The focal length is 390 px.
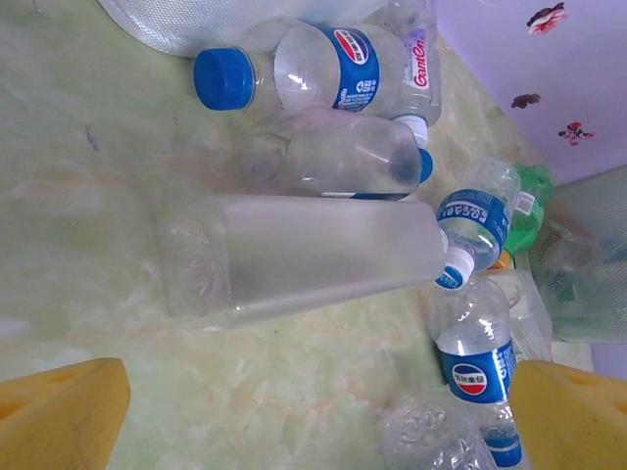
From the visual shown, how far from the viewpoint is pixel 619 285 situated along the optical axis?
1.364ft

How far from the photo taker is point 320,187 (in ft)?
0.663

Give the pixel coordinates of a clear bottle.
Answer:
[305, 255]

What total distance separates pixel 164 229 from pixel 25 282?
0.198 ft

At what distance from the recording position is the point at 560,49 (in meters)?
0.527

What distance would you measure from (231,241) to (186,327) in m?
0.060

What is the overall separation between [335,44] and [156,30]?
9.8 centimetres

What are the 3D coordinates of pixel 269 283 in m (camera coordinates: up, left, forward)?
(-0.020, 0.018, 0.157)

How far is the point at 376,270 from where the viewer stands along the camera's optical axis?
0.679 feet

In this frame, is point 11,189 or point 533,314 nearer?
point 11,189

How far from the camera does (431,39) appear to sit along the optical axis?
0.331m

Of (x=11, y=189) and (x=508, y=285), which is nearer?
(x=11, y=189)

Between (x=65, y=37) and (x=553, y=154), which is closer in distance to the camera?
(x=65, y=37)

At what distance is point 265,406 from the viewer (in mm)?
207

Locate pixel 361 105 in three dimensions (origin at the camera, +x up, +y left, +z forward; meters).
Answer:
(0.086, -0.032, 0.257)

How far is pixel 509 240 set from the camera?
40.5 centimetres

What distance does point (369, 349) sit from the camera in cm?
27.3

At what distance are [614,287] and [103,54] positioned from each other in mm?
514
